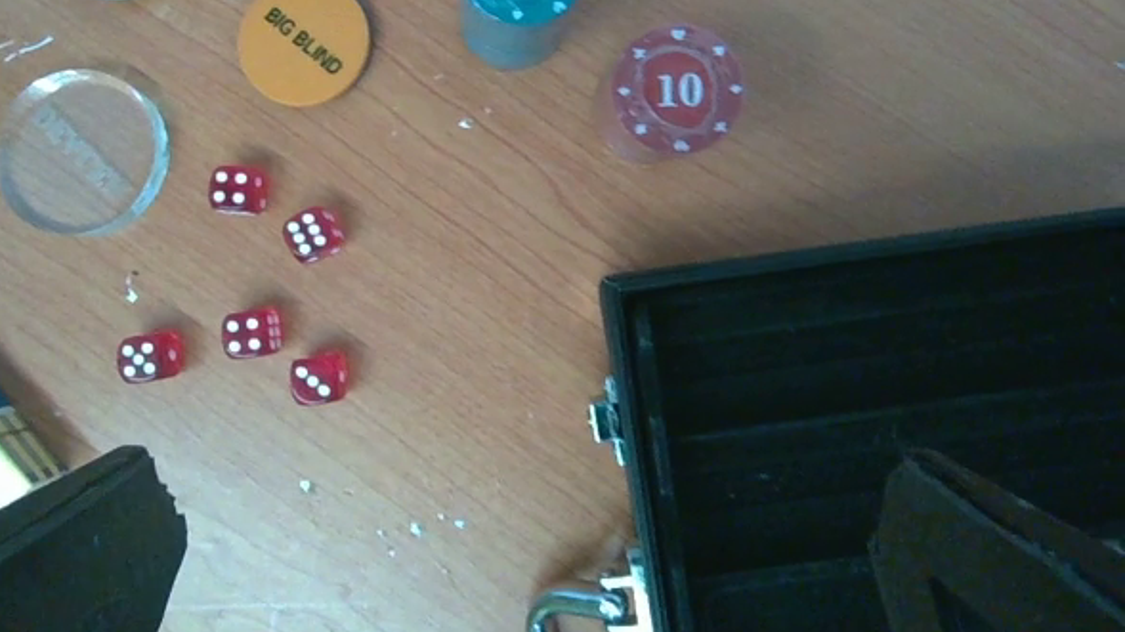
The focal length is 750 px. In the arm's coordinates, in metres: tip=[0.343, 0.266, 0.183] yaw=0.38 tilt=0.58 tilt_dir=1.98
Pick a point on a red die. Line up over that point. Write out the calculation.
Red die: at (151, 356)
Going straight down, the gripper lands at: (537, 378)
Gap right in the picture ≈ -0.129 m
Gap up in the picture ≈ 0.008 m
Picture right, in the arm's axes = (cos(yaw), sin(yaw)) = (cos(0.38), sin(0.38)) = (0.929, 0.371)
Picture up, in the arm's axes = (-sin(yaw), cos(yaw)) = (-0.371, 0.929)
Move = gap right × picture right + gap up × picture up = -0.129 × (0.929, 0.371) + 0.008 × (-0.371, 0.929) = (-0.123, -0.040) m
Target = tip + move = (0.343, 0.266) + (-0.123, -0.040) = (0.220, 0.226) m
Distance to move = √((-0.123)² + (-0.040)²) = 0.129 m
Lined up before moving (within 0.02 m)? 0.129 ≥ 0.02, so no
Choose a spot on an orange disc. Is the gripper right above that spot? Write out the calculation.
Orange disc: at (304, 39)
Going straight down, the gripper lands at: (537, 378)
Gap right in the picture ≈ -0.084 m
Gap up in the picture ≈ 0.121 m
Picture right, in the arm's axes = (cos(yaw), sin(yaw)) = (cos(0.38), sin(0.38)) = (0.929, 0.371)
Picture up, in the arm's axes = (-sin(yaw), cos(yaw)) = (-0.371, 0.929)
Move = gap right × picture right + gap up × picture up = -0.084 × (0.929, 0.371) + 0.121 × (-0.371, 0.929) = (-0.123, 0.081) m
Target = tip + move = (0.343, 0.266) + (-0.123, 0.081) = (0.220, 0.347) m
Distance to move = √((-0.123)² + 0.081²) = 0.147 m
Lined up (within 0.02 m)? 0.147 ≥ 0.02, so no
